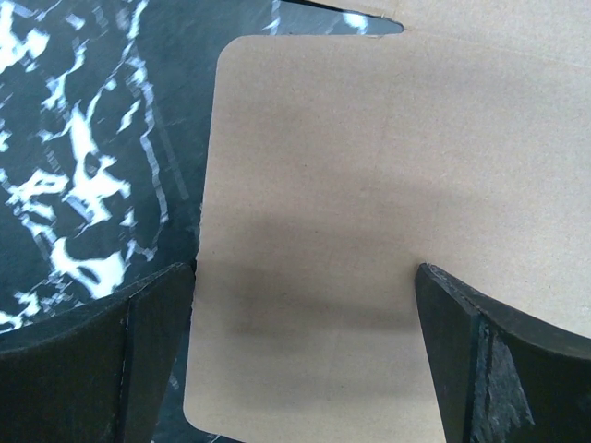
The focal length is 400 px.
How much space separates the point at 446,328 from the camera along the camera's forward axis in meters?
0.11

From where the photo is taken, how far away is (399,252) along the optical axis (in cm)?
14.7

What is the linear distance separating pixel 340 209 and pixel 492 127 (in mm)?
60

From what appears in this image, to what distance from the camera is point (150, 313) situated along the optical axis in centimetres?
11.5

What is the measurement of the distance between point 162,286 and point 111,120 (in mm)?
61

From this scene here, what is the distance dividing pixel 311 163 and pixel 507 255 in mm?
81

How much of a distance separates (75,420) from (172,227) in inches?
3.13

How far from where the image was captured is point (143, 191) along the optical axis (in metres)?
0.15

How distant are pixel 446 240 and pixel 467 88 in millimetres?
54

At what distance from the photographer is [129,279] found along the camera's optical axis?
0.518 ft

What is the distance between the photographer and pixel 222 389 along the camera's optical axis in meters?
0.17

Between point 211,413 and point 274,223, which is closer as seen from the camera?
point 274,223

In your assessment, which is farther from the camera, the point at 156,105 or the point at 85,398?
the point at 156,105

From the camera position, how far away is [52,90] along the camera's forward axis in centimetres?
14.0

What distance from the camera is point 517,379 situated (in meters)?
0.07

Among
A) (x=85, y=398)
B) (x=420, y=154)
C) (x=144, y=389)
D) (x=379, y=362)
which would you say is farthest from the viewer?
(x=379, y=362)

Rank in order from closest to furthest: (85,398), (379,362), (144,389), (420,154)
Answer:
(85,398), (144,389), (420,154), (379,362)

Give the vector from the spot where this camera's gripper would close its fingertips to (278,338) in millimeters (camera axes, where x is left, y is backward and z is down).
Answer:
(9, -12, 28)

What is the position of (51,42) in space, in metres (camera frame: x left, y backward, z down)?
(0.079, -0.135, -0.058)

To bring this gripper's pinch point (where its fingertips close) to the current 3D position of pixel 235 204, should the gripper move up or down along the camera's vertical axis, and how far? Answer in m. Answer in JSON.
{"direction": "up", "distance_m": 0.025}

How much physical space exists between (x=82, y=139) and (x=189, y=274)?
0.196ft

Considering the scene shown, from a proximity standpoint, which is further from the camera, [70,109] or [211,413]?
[211,413]

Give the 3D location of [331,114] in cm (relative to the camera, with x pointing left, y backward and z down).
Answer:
(-1.3, -13.6, -3.6)

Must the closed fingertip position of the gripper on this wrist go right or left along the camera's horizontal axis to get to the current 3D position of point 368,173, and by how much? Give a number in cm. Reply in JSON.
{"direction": "right", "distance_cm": 2.4}

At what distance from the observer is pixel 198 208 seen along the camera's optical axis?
0.15m

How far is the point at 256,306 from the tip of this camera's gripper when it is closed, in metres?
0.02

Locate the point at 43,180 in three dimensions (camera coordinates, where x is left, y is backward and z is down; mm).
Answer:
(90, -149, -15)
